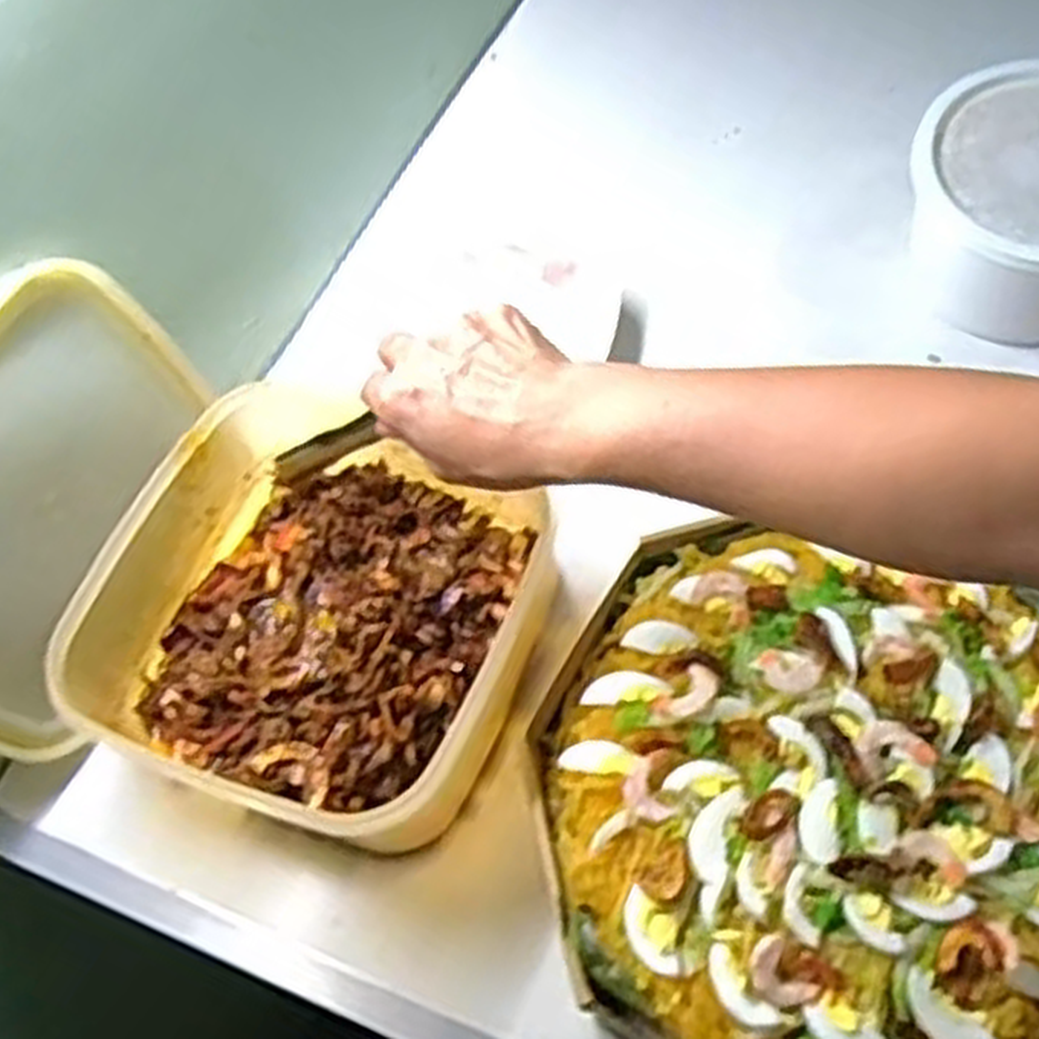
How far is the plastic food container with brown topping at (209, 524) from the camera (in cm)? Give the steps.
Edges: (116, 523), (510, 710)
Actual span ≈ 23.3 cm
Span in the image = √((510 - 116)² + (710 - 523)²) = 436 px
Focal length ≈ 1110 px
Depth = focal length · actual span / span in the image = 1110 · 23.3 / 436 = 59.3 cm
